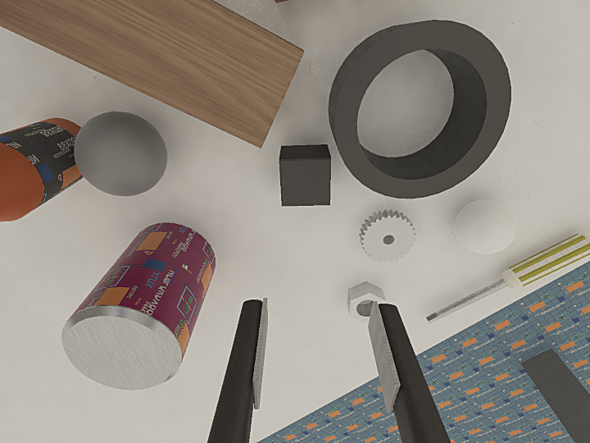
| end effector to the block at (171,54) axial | 11.4 centimetres |
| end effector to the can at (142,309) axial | 6.1 centimetres |
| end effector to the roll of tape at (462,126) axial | 14.4 centimetres |
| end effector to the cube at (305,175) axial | 13.2 centimetres |
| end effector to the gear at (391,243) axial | 15.4 centimetres |
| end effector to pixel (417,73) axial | 17.0 centimetres |
